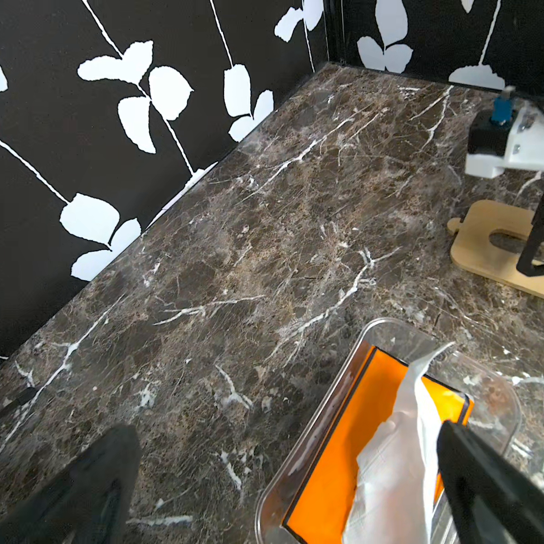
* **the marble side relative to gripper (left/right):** Left
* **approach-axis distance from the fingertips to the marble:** 0.256 m
